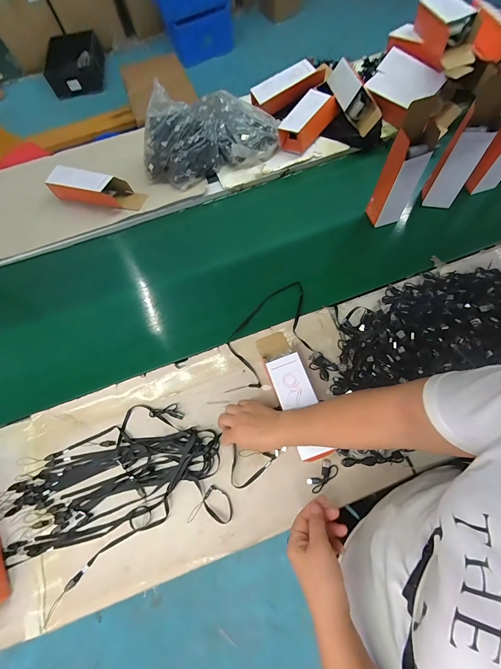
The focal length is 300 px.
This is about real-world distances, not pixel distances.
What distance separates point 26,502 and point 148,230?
0.62 meters

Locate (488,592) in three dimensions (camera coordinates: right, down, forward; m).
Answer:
(0.153, 0.166, 0.190)

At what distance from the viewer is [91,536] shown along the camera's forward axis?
0.50 metres

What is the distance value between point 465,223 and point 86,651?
1.81 metres

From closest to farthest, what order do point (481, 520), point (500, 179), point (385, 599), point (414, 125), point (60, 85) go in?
point (481, 520), point (385, 599), point (500, 179), point (414, 125), point (60, 85)

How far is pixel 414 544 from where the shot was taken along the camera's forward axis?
329mm

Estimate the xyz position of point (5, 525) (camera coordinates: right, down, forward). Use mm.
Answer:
(-429, 334, 516)

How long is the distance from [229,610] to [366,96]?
65.44 inches

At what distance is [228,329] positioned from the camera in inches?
29.21

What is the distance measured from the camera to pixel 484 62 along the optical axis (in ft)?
2.43

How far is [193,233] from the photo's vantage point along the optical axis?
0.70 metres

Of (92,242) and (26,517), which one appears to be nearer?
(26,517)

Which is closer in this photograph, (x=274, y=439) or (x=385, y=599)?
(x=385, y=599)

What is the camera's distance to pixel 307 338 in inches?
24.01

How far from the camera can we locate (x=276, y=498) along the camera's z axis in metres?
0.51

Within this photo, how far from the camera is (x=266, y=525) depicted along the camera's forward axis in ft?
1.63

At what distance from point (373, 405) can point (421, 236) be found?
68.2 centimetres

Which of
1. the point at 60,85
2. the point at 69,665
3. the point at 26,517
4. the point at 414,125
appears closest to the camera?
the point at 26,517

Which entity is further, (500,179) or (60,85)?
(60,85)

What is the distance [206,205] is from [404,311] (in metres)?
0.54

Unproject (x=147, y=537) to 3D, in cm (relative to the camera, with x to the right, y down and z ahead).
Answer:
(-17.2, 34.0, 49.4)

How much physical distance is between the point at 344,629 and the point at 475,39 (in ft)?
3.81

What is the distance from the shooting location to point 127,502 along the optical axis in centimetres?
51.8
